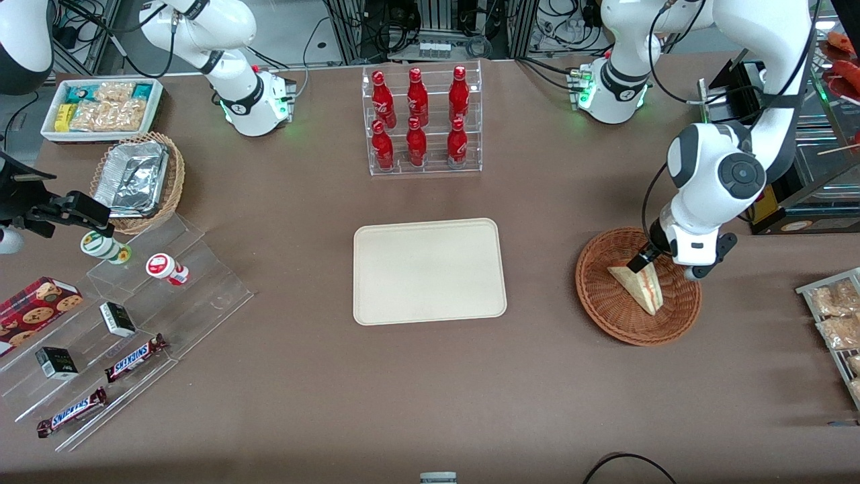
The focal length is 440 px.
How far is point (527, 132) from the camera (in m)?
1.268
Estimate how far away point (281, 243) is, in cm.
117.2
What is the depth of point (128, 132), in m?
1.266
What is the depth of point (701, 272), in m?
0.777
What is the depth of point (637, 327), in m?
1.028
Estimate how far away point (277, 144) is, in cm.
129.7
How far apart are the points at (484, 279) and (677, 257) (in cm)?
45.6
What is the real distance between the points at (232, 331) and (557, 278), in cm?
82.0
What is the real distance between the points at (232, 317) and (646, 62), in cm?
120.5
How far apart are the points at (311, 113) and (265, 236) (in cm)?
41.4
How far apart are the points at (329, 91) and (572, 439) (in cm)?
116.9
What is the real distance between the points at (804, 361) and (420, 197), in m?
0.986
